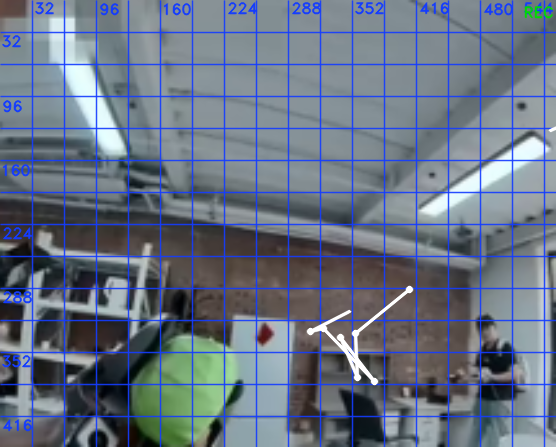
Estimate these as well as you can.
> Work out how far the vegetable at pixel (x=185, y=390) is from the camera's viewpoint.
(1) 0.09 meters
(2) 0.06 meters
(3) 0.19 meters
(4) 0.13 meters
3
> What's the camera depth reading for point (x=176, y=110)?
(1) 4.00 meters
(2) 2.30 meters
2
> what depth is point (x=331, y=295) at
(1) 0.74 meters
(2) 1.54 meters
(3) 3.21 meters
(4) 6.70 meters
3
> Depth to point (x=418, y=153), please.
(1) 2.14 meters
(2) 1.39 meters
1
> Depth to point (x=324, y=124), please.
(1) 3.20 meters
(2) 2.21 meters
2
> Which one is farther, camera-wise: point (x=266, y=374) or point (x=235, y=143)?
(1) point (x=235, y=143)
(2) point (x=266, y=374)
1
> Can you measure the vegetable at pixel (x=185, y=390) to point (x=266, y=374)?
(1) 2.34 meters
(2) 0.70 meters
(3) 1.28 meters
1
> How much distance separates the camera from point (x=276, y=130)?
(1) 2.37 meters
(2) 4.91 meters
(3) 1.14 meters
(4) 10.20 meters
1
